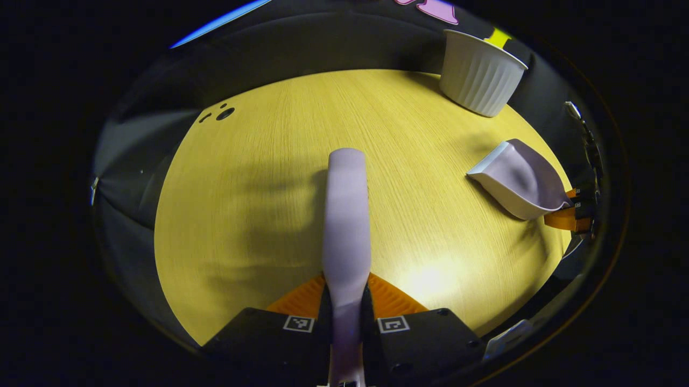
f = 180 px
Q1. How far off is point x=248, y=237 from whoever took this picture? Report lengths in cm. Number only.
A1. 17.7

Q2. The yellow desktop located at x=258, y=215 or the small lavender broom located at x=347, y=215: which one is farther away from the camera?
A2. yellow desktop

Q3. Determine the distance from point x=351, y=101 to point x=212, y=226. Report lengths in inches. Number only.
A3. 13.0

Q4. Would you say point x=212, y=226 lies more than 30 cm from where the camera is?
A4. No

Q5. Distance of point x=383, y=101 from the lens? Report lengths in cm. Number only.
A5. 28.1

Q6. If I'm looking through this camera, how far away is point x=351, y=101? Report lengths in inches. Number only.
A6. 11.0

